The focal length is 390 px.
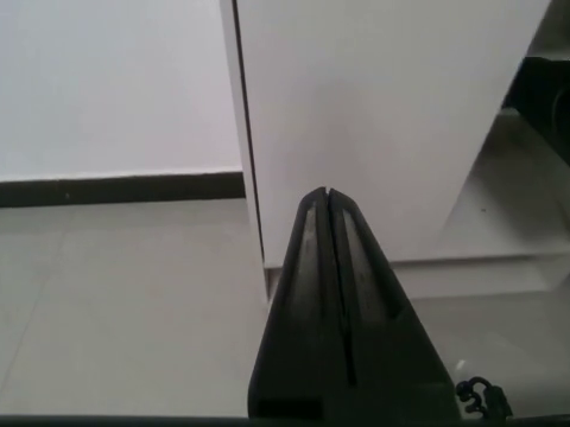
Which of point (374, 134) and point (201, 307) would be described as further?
point (201, 307)

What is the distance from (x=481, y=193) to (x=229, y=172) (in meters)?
0.387

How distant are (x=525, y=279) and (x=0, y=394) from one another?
758 millimetres

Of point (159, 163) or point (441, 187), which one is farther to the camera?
point (159, 163)

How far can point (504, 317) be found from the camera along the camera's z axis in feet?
1.832

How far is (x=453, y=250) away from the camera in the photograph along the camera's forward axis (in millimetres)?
476

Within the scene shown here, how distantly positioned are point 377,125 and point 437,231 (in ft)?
0.580

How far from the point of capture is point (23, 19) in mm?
467

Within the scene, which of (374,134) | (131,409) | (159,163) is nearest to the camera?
(374,134)

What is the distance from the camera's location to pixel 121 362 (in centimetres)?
52.0

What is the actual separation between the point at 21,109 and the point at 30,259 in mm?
234

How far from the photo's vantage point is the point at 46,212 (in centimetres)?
67.2

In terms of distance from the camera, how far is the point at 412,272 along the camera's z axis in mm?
567

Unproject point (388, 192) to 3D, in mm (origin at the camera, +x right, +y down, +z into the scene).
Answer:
(102, -21, 376)

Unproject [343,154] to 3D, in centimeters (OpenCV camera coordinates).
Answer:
(5.1, -5.2, 33.6)

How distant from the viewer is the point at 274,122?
0.307 metres

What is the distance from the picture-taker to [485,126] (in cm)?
32.1

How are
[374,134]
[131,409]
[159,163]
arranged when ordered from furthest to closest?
[159,163]
[131,409]
[374,134]

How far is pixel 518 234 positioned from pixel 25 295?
0.710 meters

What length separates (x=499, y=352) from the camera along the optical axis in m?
0.528

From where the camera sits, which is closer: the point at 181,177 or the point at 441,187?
the point at 441,187

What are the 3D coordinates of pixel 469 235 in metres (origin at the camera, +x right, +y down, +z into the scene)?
(0.240, 0.028, 0.493)

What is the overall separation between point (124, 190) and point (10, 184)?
18.3 centimetres
